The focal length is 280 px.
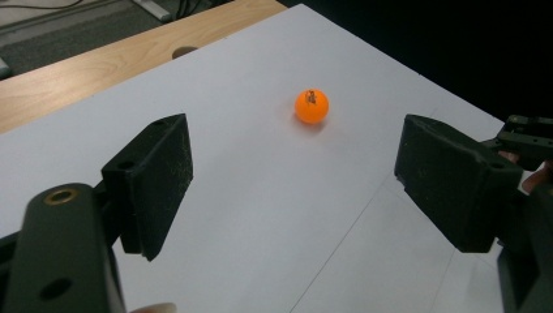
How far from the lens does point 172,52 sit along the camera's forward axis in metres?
0.416

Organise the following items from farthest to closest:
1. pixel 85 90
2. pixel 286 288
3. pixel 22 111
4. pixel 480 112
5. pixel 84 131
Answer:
pixel 480 112 > pixel 85 90 > pixel 22 111 > pixel 84 131 > pixel 286 288

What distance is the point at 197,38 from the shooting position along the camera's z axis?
1.467 feet

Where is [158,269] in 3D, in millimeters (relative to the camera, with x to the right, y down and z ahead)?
(-93, 89, 222)

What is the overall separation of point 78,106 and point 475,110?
21.13 inches

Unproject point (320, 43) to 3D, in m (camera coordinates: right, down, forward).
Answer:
(0.072, -0.186, 0.466)

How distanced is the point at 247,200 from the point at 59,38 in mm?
1616

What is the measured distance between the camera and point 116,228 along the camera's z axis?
74 mm

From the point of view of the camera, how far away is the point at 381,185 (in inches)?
12.37

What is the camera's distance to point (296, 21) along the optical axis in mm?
494

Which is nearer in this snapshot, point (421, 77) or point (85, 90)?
point (85, 90)

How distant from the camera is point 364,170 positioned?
1.060 feet

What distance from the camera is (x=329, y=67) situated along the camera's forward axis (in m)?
0.430

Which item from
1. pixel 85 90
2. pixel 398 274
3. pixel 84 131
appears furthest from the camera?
pixel 85 90

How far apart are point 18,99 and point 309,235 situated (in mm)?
355

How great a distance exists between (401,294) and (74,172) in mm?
312

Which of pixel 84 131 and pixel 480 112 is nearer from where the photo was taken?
pixel 84 131

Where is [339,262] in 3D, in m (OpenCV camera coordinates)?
(0.057, 0.095, 0.253)

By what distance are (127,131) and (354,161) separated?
250mm

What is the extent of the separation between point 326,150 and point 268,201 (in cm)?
10.0

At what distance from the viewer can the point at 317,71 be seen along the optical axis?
41.8 cm

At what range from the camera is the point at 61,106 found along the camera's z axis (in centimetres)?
32.4
